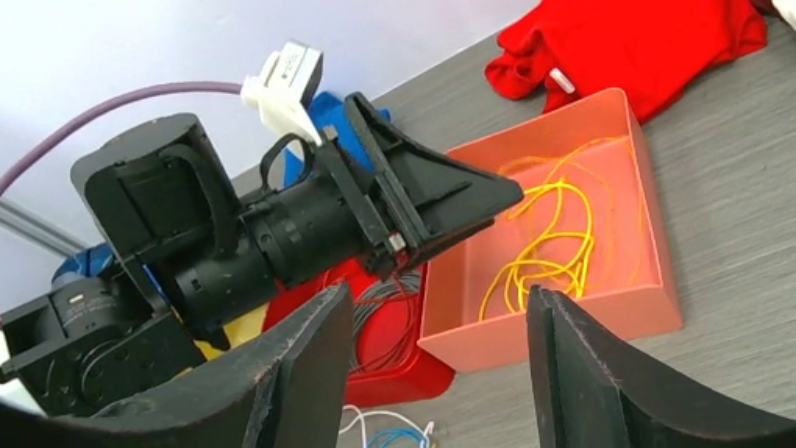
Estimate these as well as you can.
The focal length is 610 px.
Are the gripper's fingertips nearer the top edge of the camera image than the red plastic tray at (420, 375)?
Yes
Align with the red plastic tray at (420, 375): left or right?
Left
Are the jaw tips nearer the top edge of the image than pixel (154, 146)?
No
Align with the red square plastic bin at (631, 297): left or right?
Right
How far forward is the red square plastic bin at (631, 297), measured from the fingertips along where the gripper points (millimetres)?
About 139 mm
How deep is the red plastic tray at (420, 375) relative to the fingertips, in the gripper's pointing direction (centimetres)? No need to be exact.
About 14 cm
